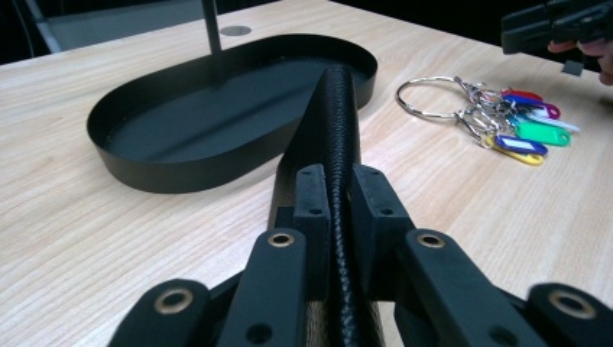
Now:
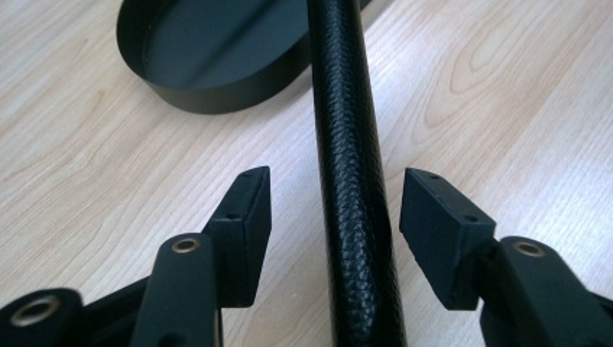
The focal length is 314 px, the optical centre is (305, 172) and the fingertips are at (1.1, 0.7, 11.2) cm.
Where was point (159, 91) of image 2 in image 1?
[111, 165]
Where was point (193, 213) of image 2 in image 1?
[91, 283]
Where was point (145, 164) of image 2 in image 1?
[61, 226]
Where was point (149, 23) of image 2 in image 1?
[125, 116]
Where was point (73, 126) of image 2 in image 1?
[2, 181]
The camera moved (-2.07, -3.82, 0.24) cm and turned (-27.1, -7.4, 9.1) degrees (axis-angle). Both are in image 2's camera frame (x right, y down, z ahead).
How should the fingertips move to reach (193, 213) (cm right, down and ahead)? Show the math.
Match in image 1: (91, 283)
Lens distortion: small
With the camera's turn undone = (91, 283) rotated by (27.1, 7.4, -9.1) degrees = (164, 153)
Parallax in y = 153 - 213 = -60 px
Pixels from centre = 153 - 172 = -19 px
Depth = (focal length * move down - pixels from centre * move ahead) / parallax = (314 * (-3.82) - (-19) * 0.24) / (-60) = (-1199.48 - (-4.56)) / (-60) = -1194.92 / (-60) = 19.9 cm
Right of the camera = (x - centre x) * depth / focal length = (193 - 305) * 19.9 / 314 = -7.1 cm
Down from the camera = (y - centre y) * depth / focal length = (213 - 172) * 19.9 / 314 = 2.6 cm
From the fingertips = (right, down, depth) - fingertips = (-7.1, 2.6, 19.9) - (1.1, 0.7, 11.2) = (-8.2, 1.9, 8.7) cm
Would closing now pinch that exact spot? no
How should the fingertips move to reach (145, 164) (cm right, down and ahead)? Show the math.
Match in image 1: (61, 226)
Lens distortion: small
With the camera's turn undone = (61, 226) rotated by (27.1, 7.4, -9.1) degrees = (119, 109)
Parallax in y = 109 - 164 = -55 px
Pixels from centre = 109 - 172 = -63 px
Depth = (focal length * move down - pixels from centre * move ahead) / parallax = (314 * (-3.82) - (-63) * 0.24) / (-55) = (-1199.48 - (-15.12)) / (-55) = -1184.36 / (-55) = 21.5 cm
Right of the camera = (x - centre x) * depth / focal length = (145 - 305) * 21.5 / 314 = -11.0 cm
Down from the camera = (y - centre y) * depth / focal length = (164 - 172) * 21.5 / 314 = -0.5 cm
From the fingertips = (right, down, depth) - fingertips = (-11.0, -0.5, 21.5) - (1.1, 0.7, 11.2) = (-12.1, -1.2, 10.3) cm
Would closing now pinch that exact spot? no
